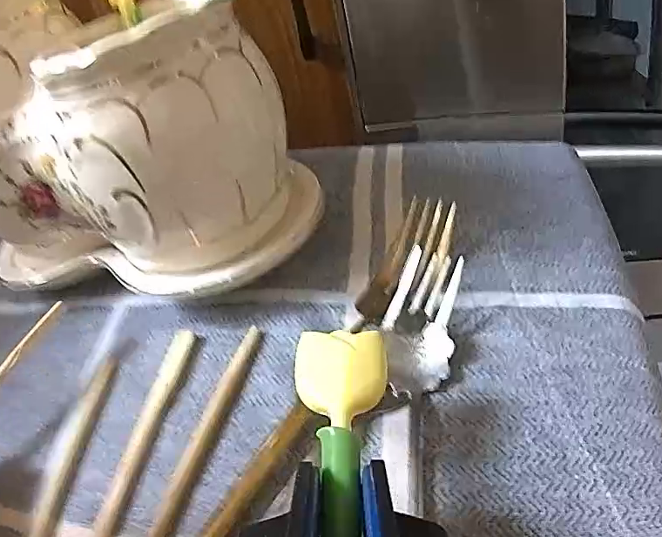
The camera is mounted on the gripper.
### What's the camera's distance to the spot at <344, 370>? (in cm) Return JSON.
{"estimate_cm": 13.9}

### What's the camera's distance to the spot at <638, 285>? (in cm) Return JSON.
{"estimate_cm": 63.0}

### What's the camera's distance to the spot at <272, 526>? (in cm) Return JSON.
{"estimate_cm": 9.3}

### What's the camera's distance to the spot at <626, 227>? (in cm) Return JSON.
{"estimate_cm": 57.3}

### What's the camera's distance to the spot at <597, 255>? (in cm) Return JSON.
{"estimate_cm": 20.8}

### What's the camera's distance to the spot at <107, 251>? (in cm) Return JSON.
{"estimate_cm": 23.1}

